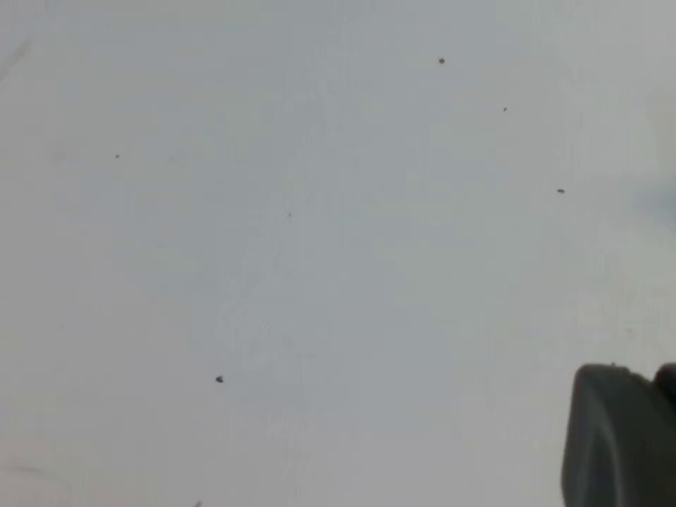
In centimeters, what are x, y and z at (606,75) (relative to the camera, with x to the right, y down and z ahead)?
(10.1, -6.7, 32.2)

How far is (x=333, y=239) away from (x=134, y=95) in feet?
0.384

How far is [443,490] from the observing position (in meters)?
0.214

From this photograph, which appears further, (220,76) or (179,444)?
(220,76)

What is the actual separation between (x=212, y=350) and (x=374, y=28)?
17.1 centimetres

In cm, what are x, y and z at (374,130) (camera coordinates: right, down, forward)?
(1.4, -4.6, 31.2)

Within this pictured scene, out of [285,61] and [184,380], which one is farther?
[285,61]

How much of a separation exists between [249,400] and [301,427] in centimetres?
1.8

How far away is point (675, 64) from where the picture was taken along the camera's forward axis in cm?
32.2

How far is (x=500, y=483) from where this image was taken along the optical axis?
0.213 metres

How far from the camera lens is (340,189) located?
0.293 m

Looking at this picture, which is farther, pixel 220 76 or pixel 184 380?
pixel 220 76

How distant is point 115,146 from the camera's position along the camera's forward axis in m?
0.318

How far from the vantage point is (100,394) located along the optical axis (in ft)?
0.812

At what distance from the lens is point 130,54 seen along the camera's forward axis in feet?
1.181

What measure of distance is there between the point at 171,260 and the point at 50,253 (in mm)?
43

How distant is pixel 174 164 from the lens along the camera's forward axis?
309mm

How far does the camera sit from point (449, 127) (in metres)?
0.310

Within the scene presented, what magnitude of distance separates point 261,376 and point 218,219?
6.7 centimetres

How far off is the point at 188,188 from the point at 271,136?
3.8 centimetres

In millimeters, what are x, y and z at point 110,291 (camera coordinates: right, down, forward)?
(-73, 12, 272)
